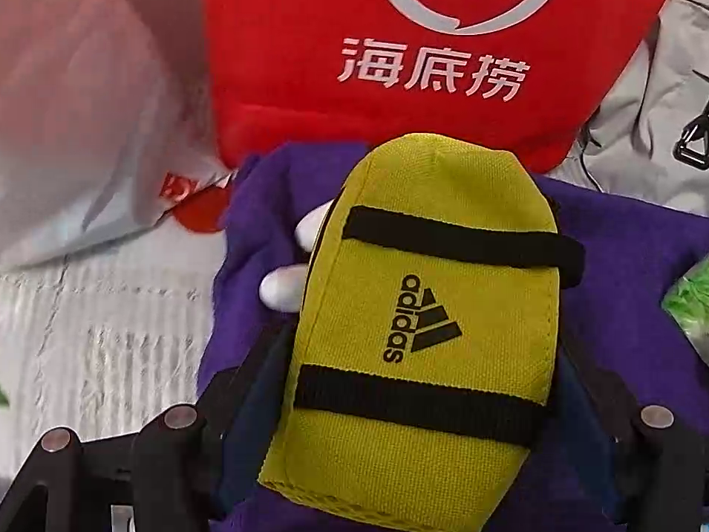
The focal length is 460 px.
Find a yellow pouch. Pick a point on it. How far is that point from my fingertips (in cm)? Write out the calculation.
Where the fingertips would meet: pixel (415, 328), depth ≈ 13.1 cm
Yellow pouch: pixel (417, 388), depth ≈ 10.0 cm
Forward = object depth - fingertip depth = 10.0 - 13.1 = -3.1 cm
Right of the fingertips ≈ 0.1 cm
Down from the fingertips ≈ 0.6 cm
Distance = √(forward² + right² + down²) = √((-3.1)² + 0.1² + 0.6²) = 3.2 cm
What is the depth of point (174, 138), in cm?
23.0
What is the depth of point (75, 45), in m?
0.13
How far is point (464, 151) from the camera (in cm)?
13.2
